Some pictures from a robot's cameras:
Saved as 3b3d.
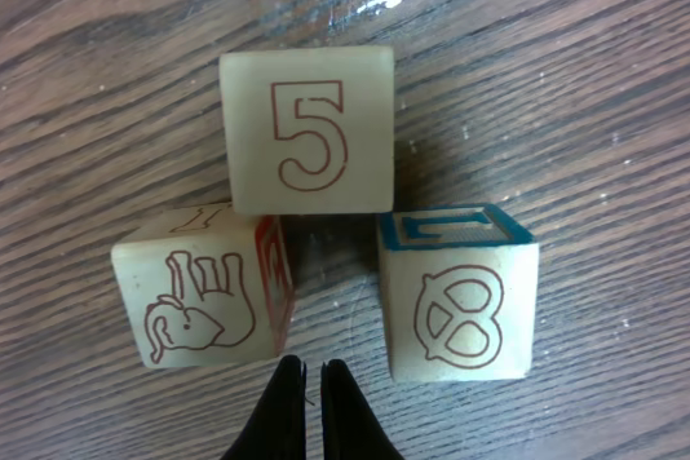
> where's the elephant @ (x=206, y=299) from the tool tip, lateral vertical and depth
0.9 inches to the left; 0.9 inches up; 0.0 inches back
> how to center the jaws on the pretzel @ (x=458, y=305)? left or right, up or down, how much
1.0 inches to the right; 0.9 inches up
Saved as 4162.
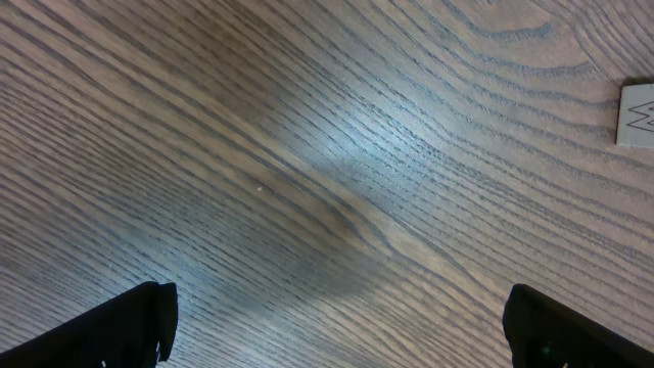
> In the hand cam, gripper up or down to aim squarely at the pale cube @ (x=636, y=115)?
up
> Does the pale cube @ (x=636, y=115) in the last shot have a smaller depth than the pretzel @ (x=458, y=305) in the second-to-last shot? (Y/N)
N
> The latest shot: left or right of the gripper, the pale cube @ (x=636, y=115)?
right
